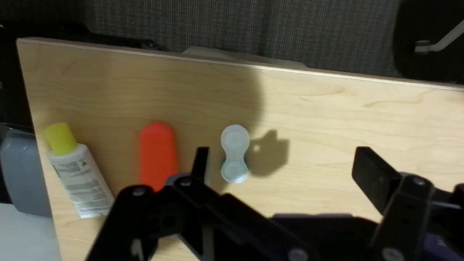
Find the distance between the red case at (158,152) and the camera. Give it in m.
0.276 m
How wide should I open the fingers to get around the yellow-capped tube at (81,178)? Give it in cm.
4.0 cm
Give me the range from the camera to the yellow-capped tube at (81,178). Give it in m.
0.283 m
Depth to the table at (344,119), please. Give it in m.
0.280 m
